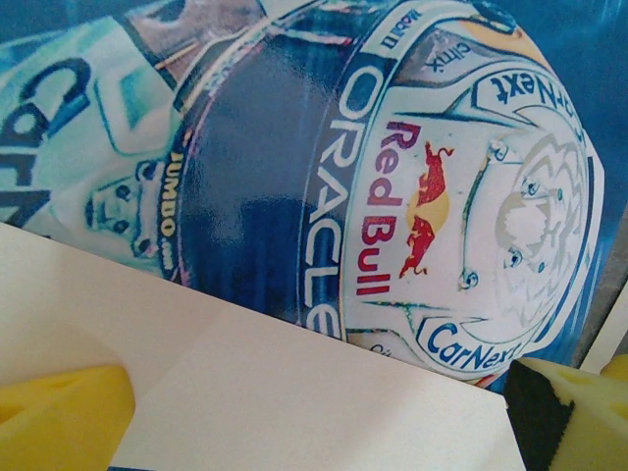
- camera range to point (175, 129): 83 millimetres.
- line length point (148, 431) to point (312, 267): 60 millimetres.
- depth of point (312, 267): 106 millimetres.
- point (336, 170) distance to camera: 101 millimetres.
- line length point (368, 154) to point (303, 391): 72 millimetres.
